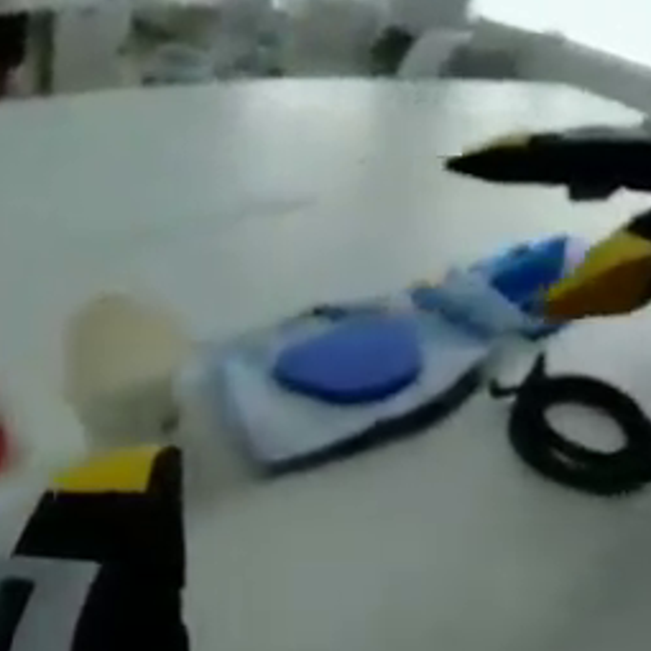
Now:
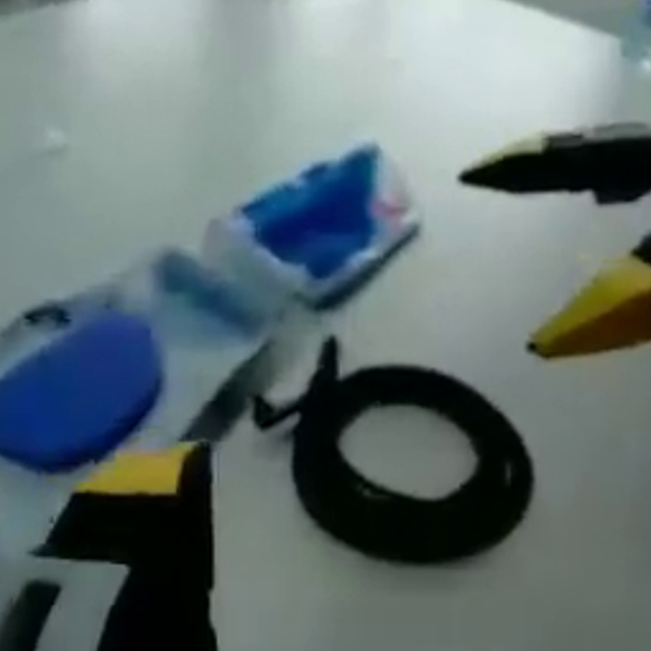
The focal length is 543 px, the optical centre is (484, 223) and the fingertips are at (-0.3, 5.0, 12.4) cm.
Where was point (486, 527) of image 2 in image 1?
[632, 475]
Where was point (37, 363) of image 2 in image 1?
[321, 339]
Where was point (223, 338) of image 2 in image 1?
[466, 342]
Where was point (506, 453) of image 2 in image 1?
[647, 438]
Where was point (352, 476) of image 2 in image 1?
[554, 431]
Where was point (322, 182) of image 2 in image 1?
[529, 256]
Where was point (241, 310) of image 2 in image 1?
[480, 326]
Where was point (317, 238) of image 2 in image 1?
[529, 291]
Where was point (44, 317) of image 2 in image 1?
[325, 313]
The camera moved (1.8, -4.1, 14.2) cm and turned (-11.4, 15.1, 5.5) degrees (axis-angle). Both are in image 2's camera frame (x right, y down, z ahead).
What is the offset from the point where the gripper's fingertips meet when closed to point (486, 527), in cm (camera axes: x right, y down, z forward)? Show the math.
Same point in image 1: (632, 475)
Lens distortion: large, but it mostly cancels out here
With the camera's turn undone = (632, 475) rotated by (11.4, -15.1, -5.5) degrees = (497, 339)
Shift in y = 339 − 527 = -188 px
Pixels from centre = 339 − 223 = 116 px
Depth = (focal length × move down − pixels from centre × move ahead) ÷ shift = (543 × (-4.1) − 116 × 14.2) ÷ (-188) = (-2226.3 − 1647.2) ÷ (-188) = -3873.5 ÷ (-188) = 20.6 cm
Right of the camera ≈ 0.1 cm
Down from the camera ≈ 13.0 cm
Offset = (right, down, depth) − fingertips = (0.1, 13.0, 20.6) − (-0.3, 5.0, 12.4) = (0.4, 8.0, 8.2) cm
Between the fingers? no
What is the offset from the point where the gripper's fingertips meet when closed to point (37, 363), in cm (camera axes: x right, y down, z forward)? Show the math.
Same point in image 1: (321, 339)
Lens distortion: too large to triangulate
Depth by eye ≈ 18.7 cm
Right of the camera ≈ -21.4 cm
Down from the camera ≈ 6.7 cm
Offset = (right, down, depth) − fingertips = (-21.4, 6.7, 18.7) − (-0.3, 5.0, 12.4) = (-21.1, 1.7, 6.3) cm
Between the fingers? no
